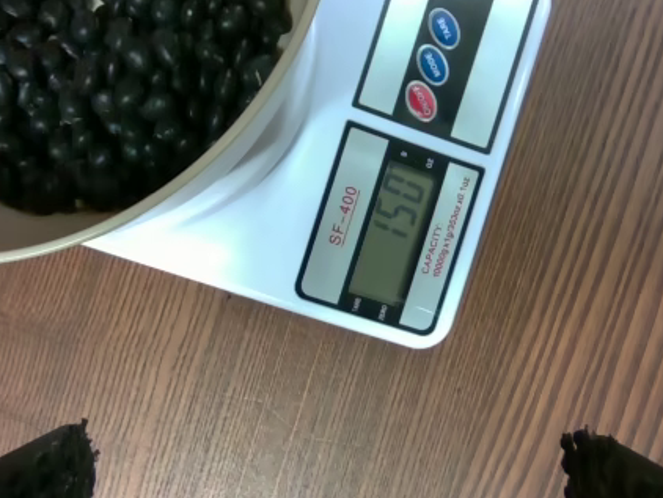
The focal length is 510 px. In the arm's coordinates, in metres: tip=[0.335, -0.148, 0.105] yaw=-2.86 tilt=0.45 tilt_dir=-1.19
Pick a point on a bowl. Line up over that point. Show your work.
Bowl: pixel (203, 175)
Where the gripper would land: (353, 357)
Error right in the image ≈ -0.031 m
Error up in the image ≈ 0.056 m
Image right, in the arm's axes = (cos(yaw), sin(yaw)) = (cos(-2.86), sin(-2.86)) = (-0.961, -0.278)
Image up, in the arm's axes = (-sin(yaw), cos(yaw)) = (0.278, -0.961)
Move = error right · image right + error up · image up = -0.031 · (-0.961, -0.278) + 0.056 · (0.278, -0.961) = (0.045, -0.045) m
New position = tip + move = (0.335, -0.148) + (0.045, -0.045) = (0.380, -0.193) m
Length of the move = √(0.045² + (-0.045)²) = 0.064 m
Already lined up (within 0.02 m)? 0.064 ≥ 0.02, so no
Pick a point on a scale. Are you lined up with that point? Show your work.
Scale: pixel (503, 137)
Where the gripper would land: (353, 357)
Error right in the image ≈ 0.056 m
Error up in the image ≈ 0.087 m
Image right, in the arm's axes = (cos(yaw), sin(yaw)) = (cos(-2.86), sin(-2.86)) = (-0.961, -0.278)
Image up, in the arm's axes = (-sin(yaw), cos(yaw)) = (0.278, -0.961)
Move = error right · image right + error up · image up = 0.056 · (-0.961, -0.278) + 0.087 · (0.278, -0.961) = (-0.030, -0.099) m
New position = tip + move = (0.335, -0.148) + (-0.030, -0.099) = (0.305, -0.247) m
Length of the move = √((-0.030)² + (-0.099)²) = 0.103 m
Lined up (within 0.02 m)? 0.103 ≥ 0.02, so no
